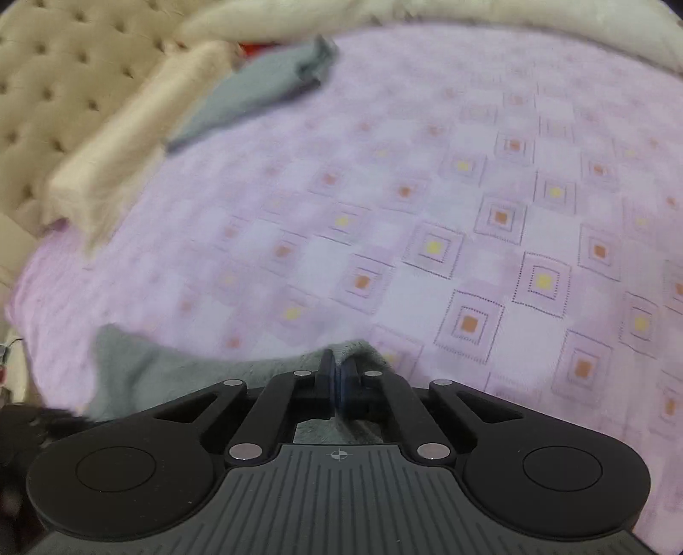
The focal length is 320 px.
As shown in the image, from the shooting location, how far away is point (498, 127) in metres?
0.232

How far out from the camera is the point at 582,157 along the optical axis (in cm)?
18.8

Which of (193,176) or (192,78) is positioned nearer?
(193,176)

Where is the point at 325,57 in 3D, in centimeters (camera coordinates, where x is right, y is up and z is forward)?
(-2.5, 37.8, 42.3)

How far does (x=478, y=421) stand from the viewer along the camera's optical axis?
0.065 m

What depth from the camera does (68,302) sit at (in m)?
0.406

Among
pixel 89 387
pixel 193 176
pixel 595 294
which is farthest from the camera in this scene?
pixel 193 176

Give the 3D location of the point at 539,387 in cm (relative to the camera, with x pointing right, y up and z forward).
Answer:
(10.8, -5.5, 14.2)

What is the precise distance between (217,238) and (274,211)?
65mm

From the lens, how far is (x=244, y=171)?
1.080ft

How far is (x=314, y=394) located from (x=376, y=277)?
0.424ft

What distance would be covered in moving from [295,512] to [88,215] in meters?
0.652

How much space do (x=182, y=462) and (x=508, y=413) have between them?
0.077 m

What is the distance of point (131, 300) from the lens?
1.012ft

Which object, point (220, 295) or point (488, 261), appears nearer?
point (488, 261)

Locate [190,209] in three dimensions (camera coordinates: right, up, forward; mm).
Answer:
(-176, 91, 337)

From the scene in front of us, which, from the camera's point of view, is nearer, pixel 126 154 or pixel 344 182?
pixel 344 182

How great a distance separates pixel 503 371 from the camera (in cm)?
15.5

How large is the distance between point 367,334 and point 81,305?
1.488ft

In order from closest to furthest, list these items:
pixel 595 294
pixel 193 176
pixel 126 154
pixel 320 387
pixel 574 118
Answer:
pixel 320 387 < pixel 595 294 < pixel 574 118 < pixel 193 176 < pixel 126 154

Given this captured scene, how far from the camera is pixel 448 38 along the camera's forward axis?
0.345m

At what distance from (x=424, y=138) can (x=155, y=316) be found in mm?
307

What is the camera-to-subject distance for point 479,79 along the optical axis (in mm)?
273
